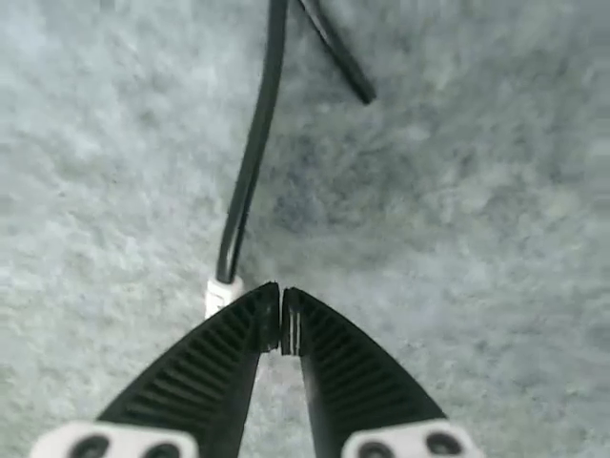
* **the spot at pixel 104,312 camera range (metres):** 0.14
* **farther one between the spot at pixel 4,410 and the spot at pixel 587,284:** spot at pixel 4,410
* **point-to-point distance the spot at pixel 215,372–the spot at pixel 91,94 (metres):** 0.07
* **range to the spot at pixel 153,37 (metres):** 0.09
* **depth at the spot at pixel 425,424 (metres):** 0.08
